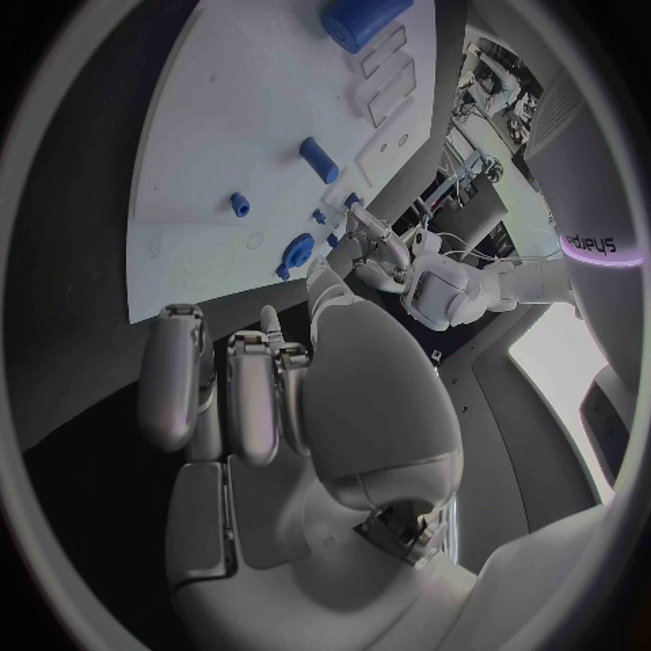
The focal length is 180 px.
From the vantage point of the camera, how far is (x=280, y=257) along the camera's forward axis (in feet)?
0.921

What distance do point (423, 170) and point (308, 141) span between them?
472 millimetres

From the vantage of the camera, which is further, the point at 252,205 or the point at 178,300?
the point at 178,300

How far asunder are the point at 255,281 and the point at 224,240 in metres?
0.115

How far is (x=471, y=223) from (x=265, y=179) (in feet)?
5.343

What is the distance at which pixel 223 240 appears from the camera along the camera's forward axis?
0.166 m

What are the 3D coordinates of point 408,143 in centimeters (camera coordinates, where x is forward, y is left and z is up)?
(23.3, -15.1, 25.1)

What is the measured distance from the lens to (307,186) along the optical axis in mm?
187

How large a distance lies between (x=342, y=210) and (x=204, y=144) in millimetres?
246

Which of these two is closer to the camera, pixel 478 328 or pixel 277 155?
pixel 277 155

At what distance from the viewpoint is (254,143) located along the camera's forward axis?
99mm

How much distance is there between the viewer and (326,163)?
0.124 m

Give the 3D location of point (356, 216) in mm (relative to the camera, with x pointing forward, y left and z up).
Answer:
(271, -57, 140)

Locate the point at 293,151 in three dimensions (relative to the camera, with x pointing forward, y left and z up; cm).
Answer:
(12.8, 2.3, 11.9)

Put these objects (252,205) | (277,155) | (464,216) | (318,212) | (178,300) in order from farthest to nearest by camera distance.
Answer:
(464,216) → (318,212) → (178,300) → (252,205) → (277,155)

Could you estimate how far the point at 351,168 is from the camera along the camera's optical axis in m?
0.215

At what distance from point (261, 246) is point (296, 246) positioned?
64mm

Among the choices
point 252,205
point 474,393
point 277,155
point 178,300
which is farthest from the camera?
point 474,393

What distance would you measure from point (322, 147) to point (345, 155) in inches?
2.11

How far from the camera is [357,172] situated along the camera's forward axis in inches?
9.08

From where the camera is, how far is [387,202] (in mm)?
430

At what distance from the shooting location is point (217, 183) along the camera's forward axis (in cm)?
10.4

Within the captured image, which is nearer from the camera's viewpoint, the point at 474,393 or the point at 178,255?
the point at 178,255
